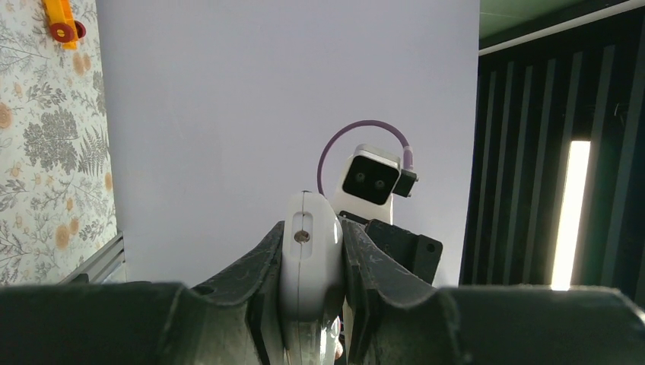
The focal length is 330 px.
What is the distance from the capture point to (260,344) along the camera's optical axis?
75 millimetres

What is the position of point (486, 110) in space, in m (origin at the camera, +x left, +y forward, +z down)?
(-1.227, 2.456, -0.570)

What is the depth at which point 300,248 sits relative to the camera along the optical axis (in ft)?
0.335

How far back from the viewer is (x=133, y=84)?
0.718 metres

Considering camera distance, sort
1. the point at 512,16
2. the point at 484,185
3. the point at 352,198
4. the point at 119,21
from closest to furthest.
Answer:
the point at 352,198
the point at 119,21
the point at 512,16
the point at 484,185

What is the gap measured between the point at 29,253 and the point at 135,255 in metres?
0.369

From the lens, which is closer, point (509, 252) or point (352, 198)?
point (352, 198)

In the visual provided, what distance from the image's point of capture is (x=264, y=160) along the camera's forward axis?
0.814 meters

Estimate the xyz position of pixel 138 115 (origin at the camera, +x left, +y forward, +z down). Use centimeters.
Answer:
(41.8, 72.8, -15.9)

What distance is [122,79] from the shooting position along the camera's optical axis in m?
0.711

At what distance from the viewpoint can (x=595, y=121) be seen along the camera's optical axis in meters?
1.654

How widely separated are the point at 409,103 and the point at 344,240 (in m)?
0.837

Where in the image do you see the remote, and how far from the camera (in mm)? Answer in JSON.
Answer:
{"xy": [307, 269], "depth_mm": 97}

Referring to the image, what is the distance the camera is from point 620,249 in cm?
160.0

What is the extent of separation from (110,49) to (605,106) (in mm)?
2076

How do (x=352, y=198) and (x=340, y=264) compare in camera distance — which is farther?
(x=352, y=198)

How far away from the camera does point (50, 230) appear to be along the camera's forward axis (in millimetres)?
470

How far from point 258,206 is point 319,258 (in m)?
0.747
